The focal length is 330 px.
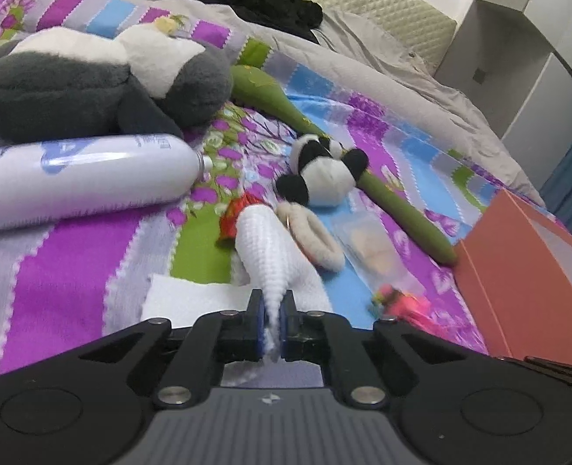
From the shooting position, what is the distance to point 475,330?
271mm

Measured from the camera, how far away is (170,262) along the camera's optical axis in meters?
0.229

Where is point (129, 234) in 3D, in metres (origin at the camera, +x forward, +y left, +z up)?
(0.237, 0.122, -0.002)

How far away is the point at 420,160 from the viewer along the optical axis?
58.7cm

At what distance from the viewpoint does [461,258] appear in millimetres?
358

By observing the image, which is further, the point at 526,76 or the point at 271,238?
the point at 526,76

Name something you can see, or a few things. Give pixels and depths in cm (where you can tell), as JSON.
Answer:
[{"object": "long green plush stick", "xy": [396, 205], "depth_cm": 38.7}, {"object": "cream fluffy ring", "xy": [310, 240]}, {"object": "small panda plush", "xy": [324, 177], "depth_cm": 32.6}, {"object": "bedspread", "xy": [68, 262], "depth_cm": 18.2}, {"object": "white spray can", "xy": [68, 183], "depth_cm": 18.7}, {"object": "white towel", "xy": [273, 253], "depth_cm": 16.5}]

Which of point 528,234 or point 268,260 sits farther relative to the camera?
point 528,234

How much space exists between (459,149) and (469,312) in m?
0.477

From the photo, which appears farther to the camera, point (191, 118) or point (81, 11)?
point (81, 11)

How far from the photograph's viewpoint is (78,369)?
2.38 inches

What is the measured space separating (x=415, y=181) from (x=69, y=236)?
49.3 cm

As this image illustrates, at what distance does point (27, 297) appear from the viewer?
14.7 cm

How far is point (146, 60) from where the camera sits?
0.266 metres

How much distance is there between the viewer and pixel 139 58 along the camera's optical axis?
0.263 metres

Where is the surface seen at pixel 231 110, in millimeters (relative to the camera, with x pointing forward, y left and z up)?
(410, 71, 162)

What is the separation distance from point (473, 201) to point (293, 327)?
611 millimetres

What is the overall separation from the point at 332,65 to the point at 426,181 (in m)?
0.286
